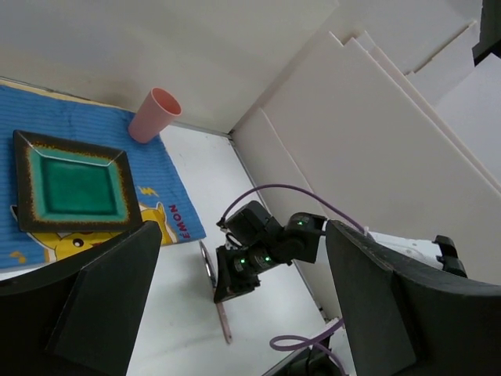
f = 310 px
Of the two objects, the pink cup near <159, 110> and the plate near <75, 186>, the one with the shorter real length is the pink cup.
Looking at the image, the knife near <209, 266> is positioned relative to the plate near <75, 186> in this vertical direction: down.
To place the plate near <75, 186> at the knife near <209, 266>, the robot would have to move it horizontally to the right in the image.
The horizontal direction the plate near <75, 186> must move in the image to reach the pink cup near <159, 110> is right.
